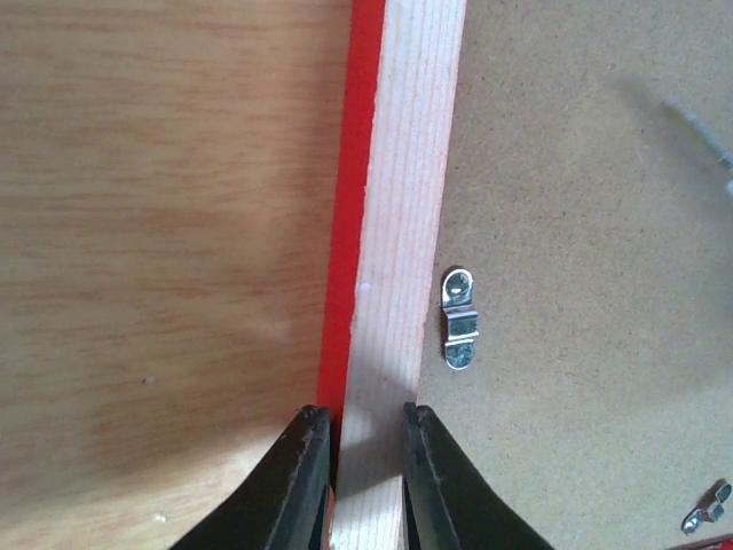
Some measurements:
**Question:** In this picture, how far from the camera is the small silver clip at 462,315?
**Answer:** Somewhere near 10.8 cm.

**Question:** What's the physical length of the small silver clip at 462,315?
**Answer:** around 2.6 cm

